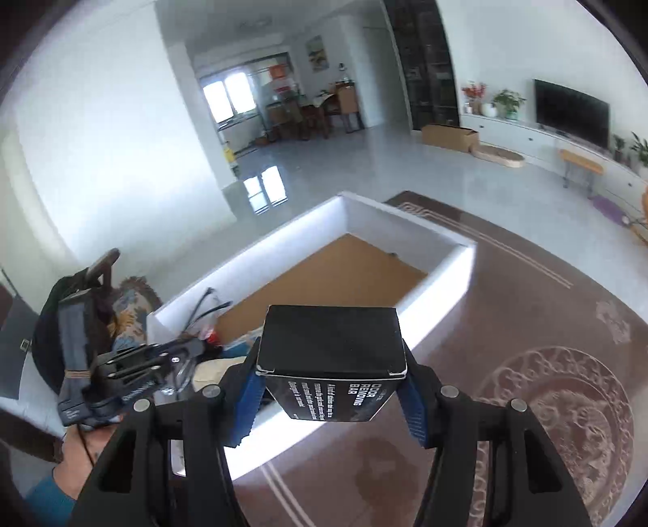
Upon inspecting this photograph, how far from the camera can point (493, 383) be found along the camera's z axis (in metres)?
0.26

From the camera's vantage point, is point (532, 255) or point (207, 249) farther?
point (207, 249)

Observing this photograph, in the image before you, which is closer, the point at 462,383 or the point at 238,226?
the point at 462,383

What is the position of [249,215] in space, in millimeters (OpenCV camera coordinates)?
(-726, -576, 2148)

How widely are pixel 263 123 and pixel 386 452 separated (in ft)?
18.41

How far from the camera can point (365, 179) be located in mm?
2150

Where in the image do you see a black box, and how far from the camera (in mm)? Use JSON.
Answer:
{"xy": [329, 344], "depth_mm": 88}

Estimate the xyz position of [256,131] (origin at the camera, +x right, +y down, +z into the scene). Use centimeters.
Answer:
(-152.9, -309.7, 446.8)

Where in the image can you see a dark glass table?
(546,324)

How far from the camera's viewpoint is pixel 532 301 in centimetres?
32.2

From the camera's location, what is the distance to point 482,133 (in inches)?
80.05

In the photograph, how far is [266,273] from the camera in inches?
20.17

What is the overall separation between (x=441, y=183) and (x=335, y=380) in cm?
212.0

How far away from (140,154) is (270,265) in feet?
5.55

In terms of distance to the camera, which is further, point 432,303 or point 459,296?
point 459,296

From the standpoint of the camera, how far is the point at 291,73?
4010 mm

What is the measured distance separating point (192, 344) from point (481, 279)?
0.46 meters

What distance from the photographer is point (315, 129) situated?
3.85 m

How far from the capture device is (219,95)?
360.9 centimetres
